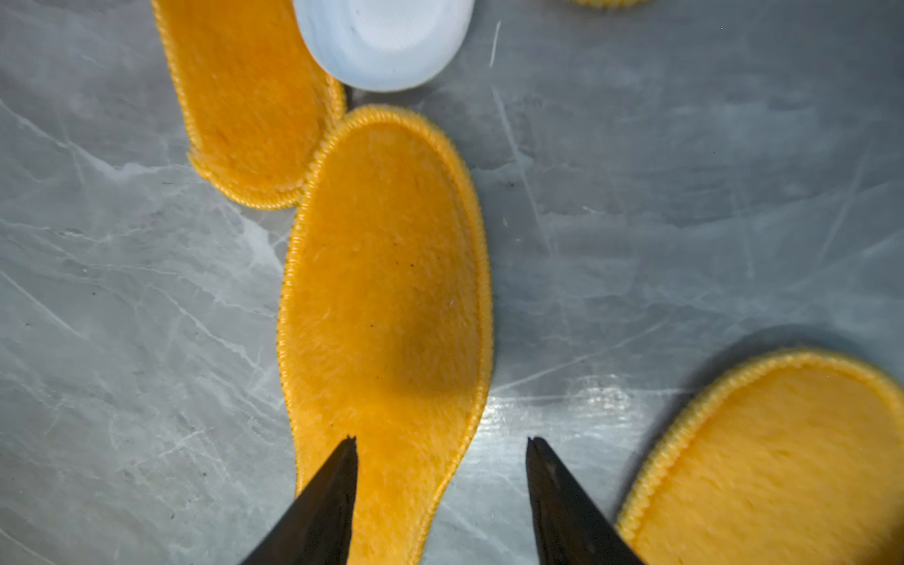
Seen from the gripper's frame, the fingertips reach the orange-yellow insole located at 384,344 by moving 0.9 in left, 0.6 in up and 1.2 in forward.
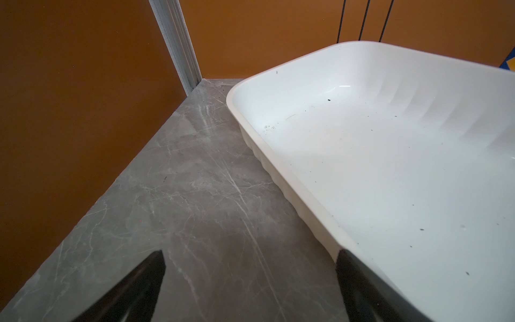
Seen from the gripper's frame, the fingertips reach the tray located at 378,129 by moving 6.8 in right, 0.4 in up and 6.9 in forward.
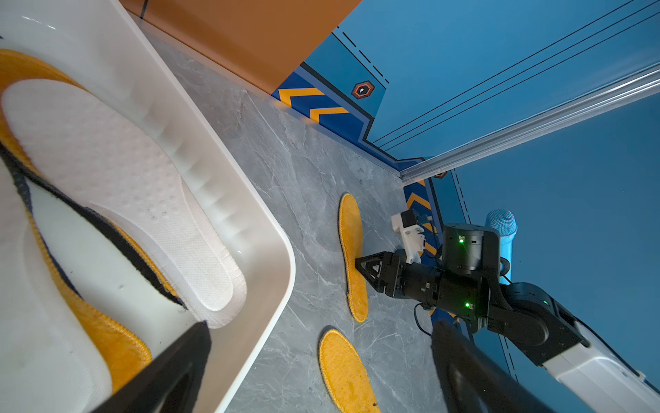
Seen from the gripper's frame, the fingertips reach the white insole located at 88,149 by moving 7.4 in left, 1.6 in up and 4.8 in forward.
